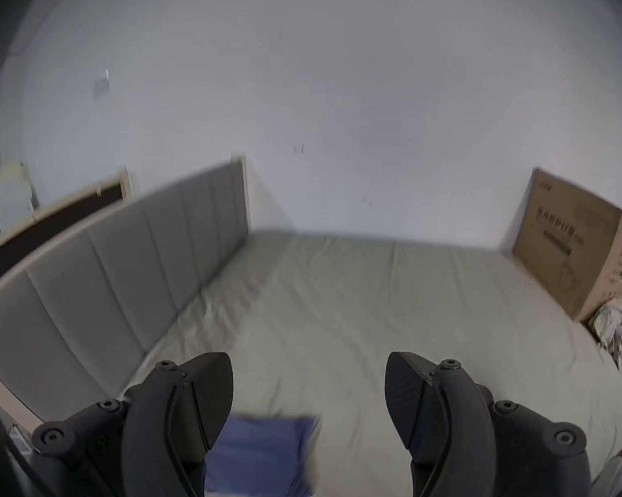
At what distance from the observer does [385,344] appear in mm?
552

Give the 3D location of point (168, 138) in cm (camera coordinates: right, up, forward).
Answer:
(-77.1, 60.4, 101.5)

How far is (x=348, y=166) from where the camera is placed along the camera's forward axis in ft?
3.25

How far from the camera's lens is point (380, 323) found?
622 mm

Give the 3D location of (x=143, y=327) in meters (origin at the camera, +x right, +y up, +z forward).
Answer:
(-0.437, -0.206, 0.480)

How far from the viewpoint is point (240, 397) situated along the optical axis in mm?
417

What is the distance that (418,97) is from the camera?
79.4 centimetres

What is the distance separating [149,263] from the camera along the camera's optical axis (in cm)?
51.0

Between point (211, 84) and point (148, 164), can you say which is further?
point (148, 164)

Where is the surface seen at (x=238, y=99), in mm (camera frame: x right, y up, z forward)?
(-336, 696, 898)

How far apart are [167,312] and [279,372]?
37.4cm

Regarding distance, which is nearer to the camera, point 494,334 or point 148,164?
point 494,334

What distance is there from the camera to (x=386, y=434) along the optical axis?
342 mm

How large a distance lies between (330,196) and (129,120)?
1296 millimetres

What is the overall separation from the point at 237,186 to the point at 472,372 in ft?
3.67

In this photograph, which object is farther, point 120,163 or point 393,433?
point 120,163

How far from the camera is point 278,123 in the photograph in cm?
94.0

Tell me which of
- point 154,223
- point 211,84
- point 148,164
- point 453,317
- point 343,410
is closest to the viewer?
point 343,410

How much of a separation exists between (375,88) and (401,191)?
48.4 centimetres

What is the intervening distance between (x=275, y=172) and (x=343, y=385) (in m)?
0.93

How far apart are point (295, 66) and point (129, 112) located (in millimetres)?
1026

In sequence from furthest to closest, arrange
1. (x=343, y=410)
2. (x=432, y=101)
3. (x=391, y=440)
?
(x=432, y=101)
(x=343, y=410)
(x=391, y=440)

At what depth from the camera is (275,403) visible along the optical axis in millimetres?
411
